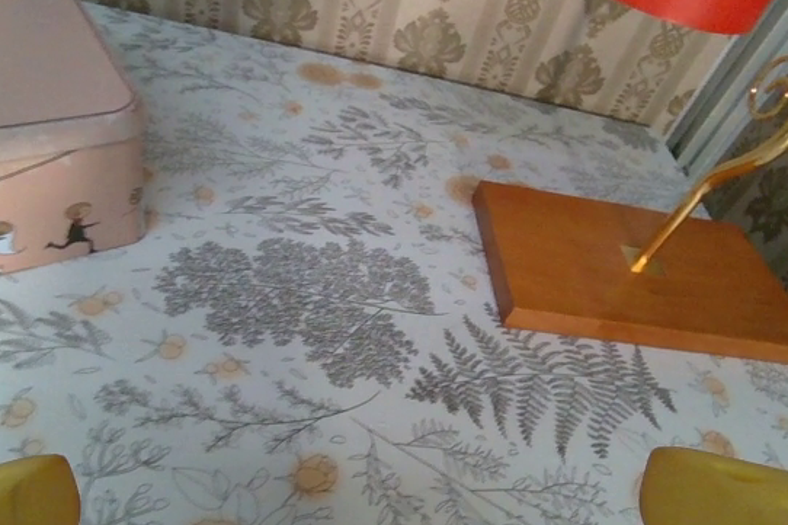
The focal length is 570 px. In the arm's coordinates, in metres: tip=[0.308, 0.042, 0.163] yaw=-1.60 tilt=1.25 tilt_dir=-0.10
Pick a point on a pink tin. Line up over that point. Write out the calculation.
Pink tin: at (15, 121)
Spot straight below the gripper: below the image
Gap right in the image ≈ -0.133 m
Gap up in the image ≈ 0.173 m
Image right, in the arm's axes = (cos(yaw), sin(yaw)) = (cos(-1.60), sin(-1.60)) = (-0.029, -1.000)
Image up, in the arm's axes = (-sin(yaw), cos(yaw)) = (1.000, -0.029)
Move = gap right * image right + gap up * image up = -0.133 * (-0.029, -1.000) + 0.173 * (1.000, -0.029) = (0.177, 0.128) m
Goal = tip + move = (0.308, 0.042) + (0.177, 0.128) = (0.485, 0.170) m
Distance to move = sqrt(0.177^2 + 0.128^2) = 0.218 m
Already lined up (within 0.02 m)? 0.218 >= 0.02, so no
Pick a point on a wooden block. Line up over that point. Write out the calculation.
Wooden block: at (708, 295)
Spot straight below the gripper: below the image
Gap right in the image ≈ 0.263 m
Gap up in the image ≈ 0.207 m
Image right, in the arm's axes = (cos(yaw), sin(yaw)) = (cos(-1.60), sin(-1.60)) = (-0.029, -1.000)
Image up, in the arm's axes = (-sin(yaw), cos(yaw)) = (1.000, -0.029)
Move = gap right * image right + gap up * image up = 0.263 * (-0.029, -1.000) + 0.207 * (1.000, -0.029) = (0.199, -0.269) m
Goal = tip + move = (0.308, 0.042) + (0.199, -0.269) = (0.507, -0.227) m
Distance to move = sqrt(0.199^2 + (-0.269)^2) = 0.335 m
Already lined up (within 0.02 m)? 0.335 >= 0.02, so no
